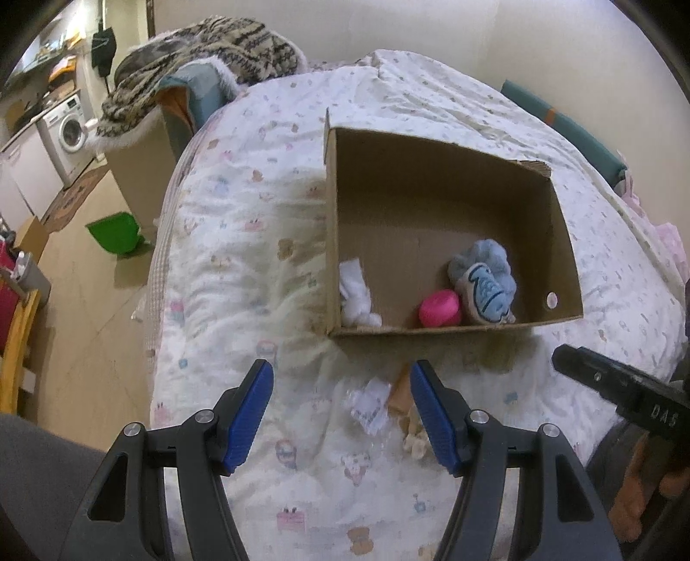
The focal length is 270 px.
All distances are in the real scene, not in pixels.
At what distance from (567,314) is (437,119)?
0.712m

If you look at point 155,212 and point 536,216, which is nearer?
point 536,216

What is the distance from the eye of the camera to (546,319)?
26.9cm

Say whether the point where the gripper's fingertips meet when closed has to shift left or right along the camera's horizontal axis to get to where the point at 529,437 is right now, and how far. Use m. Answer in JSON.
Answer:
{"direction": "right", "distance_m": 0.063}

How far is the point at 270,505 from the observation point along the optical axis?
16.4 centimetres

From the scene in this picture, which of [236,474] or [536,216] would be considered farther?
[536,216]

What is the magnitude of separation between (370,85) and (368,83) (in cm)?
1.6

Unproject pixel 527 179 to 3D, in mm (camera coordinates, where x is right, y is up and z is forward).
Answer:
(237, 145, 255)

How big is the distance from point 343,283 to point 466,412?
0.189 m

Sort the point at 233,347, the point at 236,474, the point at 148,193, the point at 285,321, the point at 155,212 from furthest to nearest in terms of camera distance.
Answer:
the point at 155,212
the point at 148,193
the point at 285,321
the point at 233,347
the point at 236,474

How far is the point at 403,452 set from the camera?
0.672ft

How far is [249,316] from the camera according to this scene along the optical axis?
0.856ft

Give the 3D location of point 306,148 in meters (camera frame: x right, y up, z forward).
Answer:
(-0.068, 0.283, 0.463)

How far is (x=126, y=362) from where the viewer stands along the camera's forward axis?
0.677m

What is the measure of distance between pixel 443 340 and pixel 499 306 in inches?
2.81

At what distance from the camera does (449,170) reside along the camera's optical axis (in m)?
0.264

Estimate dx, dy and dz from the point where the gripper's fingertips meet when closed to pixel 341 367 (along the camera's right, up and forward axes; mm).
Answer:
(0, -34, 108)

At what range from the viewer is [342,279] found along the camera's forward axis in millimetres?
254

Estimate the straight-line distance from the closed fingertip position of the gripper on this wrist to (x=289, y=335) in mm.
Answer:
127

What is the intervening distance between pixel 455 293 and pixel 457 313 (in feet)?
0.141

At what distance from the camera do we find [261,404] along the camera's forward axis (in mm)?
97

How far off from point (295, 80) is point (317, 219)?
2.175ft

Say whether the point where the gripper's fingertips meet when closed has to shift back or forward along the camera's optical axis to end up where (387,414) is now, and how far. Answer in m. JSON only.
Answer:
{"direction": "forward", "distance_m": 0.092}

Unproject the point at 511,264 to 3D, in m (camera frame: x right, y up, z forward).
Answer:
(0.240, 0.041, 0.318)

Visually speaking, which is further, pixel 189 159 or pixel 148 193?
pixel 148 193

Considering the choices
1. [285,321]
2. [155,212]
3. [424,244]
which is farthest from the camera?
[155,212]

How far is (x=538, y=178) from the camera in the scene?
24.8cm
